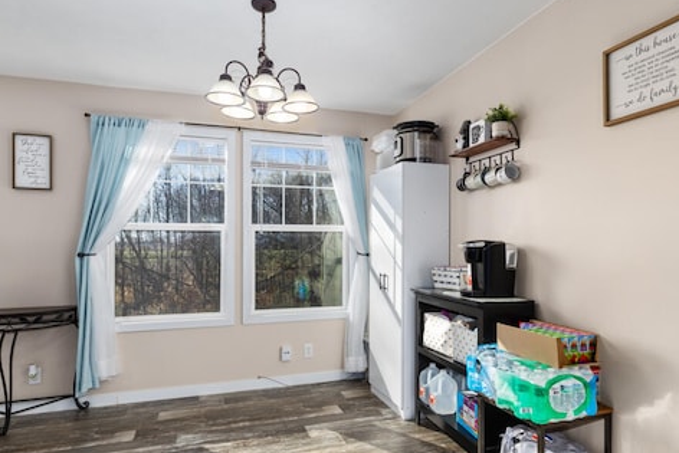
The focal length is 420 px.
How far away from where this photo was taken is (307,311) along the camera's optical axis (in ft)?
12.4

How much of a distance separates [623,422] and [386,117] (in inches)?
122

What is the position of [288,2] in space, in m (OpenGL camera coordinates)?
(-0.26, 1.14, -2.25)

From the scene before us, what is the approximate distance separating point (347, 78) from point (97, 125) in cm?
193

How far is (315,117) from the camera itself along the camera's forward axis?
385cm

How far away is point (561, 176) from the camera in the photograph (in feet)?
7.02

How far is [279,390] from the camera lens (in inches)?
139

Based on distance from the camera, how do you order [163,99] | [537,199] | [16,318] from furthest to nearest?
[163,99] > [16,318] > [537,199]

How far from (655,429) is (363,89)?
2834mm

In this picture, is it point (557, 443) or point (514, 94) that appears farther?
point (514, 94)

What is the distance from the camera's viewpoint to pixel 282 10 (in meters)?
2.33

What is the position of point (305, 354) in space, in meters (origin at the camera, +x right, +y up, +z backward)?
(-0.30, -1.16, -3.72)

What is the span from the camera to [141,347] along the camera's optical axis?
3348mm

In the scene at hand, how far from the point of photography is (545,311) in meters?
2.21

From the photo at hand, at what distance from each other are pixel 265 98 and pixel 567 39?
5.00ft

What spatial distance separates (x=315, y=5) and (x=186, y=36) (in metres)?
0.86

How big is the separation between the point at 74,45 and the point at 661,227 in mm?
3301

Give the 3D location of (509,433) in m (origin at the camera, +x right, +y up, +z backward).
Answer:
(0.84, -1.02, -1.99)

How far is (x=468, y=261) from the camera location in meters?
2.48

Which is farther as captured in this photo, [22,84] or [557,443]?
[22,84]

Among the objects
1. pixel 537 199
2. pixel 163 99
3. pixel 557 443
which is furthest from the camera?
pixel 163 99

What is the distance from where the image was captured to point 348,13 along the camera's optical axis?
7.73ft

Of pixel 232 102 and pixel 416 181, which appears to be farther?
pixel 416 181
